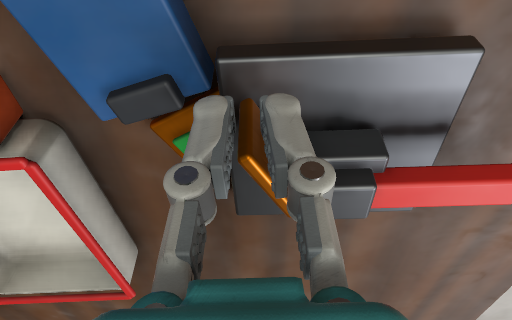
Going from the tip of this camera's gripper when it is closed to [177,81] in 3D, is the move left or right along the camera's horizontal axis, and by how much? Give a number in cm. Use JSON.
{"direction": "left", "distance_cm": 2.8}

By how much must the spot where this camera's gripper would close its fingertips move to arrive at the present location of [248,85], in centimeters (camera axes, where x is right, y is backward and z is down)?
(-0.1, -2.0, -2.0)

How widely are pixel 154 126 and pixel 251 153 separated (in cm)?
7.1

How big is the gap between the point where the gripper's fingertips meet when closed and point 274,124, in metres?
0.013

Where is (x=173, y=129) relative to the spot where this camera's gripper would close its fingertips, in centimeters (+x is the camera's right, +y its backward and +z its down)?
(-3.8, -5.2, -0.5)

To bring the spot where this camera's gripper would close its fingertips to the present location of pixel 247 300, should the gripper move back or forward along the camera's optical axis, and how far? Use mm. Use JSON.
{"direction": "back", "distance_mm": 57}

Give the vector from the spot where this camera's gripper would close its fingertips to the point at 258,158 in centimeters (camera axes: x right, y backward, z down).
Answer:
(0.3, -0.3, 0.9)

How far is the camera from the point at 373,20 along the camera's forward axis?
14.0cm

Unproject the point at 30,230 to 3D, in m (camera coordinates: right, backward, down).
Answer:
(-0.151, -0.239, 0.047)

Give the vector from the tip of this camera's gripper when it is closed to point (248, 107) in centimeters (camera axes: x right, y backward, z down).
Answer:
(-0.1, -1.6, -1.1)

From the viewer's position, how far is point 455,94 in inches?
5.65

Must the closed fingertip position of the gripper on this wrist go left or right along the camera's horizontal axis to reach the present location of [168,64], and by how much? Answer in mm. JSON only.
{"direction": "left", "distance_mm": 30}

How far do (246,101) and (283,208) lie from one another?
0.144 feet

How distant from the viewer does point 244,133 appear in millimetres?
126

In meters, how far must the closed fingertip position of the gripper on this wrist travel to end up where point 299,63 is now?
0.035

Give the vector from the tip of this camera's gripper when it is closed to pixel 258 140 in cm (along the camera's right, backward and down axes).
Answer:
(0.3, -0.9, 0.2)

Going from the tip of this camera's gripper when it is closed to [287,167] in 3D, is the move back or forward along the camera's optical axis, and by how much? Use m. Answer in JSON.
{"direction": "back", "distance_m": 0.021}

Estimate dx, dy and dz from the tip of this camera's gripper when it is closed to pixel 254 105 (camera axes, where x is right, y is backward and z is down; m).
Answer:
(0.002, -0.020, -0.012)

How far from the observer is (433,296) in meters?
0.325

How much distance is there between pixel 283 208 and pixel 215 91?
60 mm
